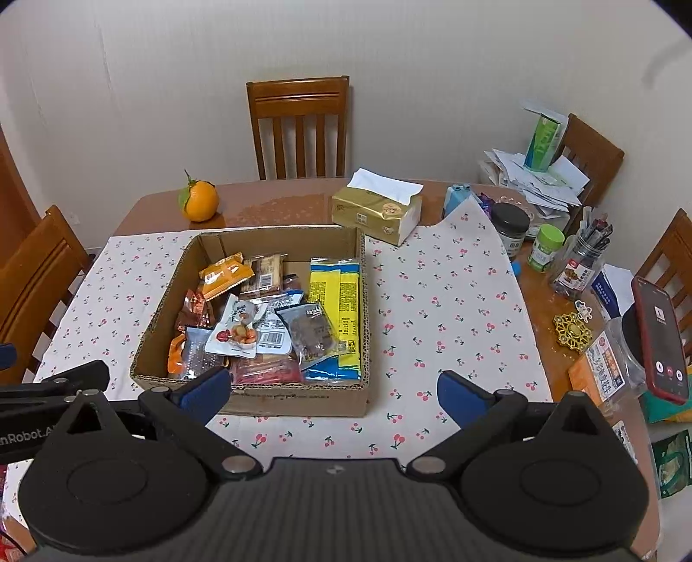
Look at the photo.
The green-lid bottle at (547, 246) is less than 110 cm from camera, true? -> yes
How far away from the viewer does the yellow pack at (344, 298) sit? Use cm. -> about 40.1 cm
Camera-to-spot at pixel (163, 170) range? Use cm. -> about 126.1 cm
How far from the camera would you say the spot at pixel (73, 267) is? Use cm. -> about 50.8 cm
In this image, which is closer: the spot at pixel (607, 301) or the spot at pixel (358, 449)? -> the spot at pixel (358, 449)
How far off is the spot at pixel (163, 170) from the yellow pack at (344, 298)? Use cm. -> about 132.0 cm
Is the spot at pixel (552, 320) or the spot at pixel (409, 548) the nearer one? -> the spot at pixel (409, 548)
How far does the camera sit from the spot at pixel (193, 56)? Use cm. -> about 88.7 cm
